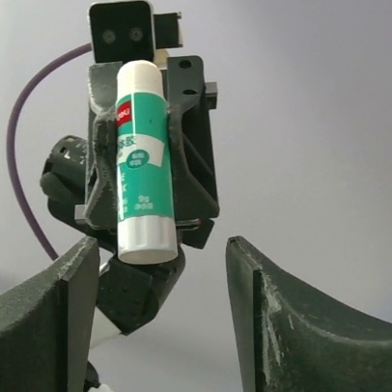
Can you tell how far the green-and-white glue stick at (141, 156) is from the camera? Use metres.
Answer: 0.142
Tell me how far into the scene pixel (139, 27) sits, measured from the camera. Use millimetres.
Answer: 276
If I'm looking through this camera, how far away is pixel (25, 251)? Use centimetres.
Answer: 76.9
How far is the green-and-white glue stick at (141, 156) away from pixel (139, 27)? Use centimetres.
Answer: 16.6
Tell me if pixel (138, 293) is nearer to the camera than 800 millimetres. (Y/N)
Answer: Y
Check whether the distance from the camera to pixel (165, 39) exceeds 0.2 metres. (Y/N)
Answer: Y
